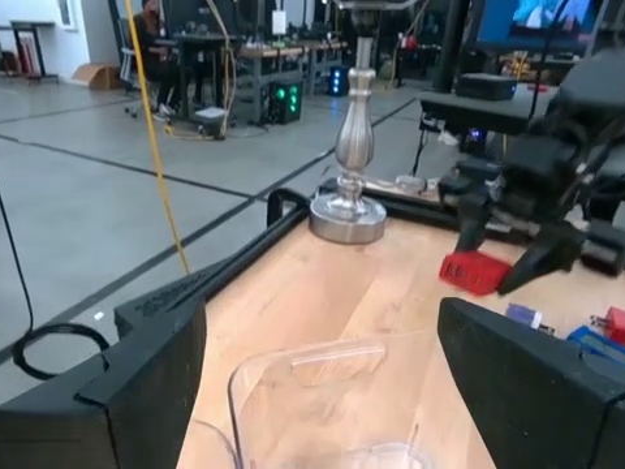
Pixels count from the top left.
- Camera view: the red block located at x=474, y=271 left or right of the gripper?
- Going by the photo, right.
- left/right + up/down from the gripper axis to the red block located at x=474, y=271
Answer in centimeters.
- Shift 16.1 cm to the right and 10.0 cm down.
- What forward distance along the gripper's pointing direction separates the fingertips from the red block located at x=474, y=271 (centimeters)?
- It's 24.7 cm.
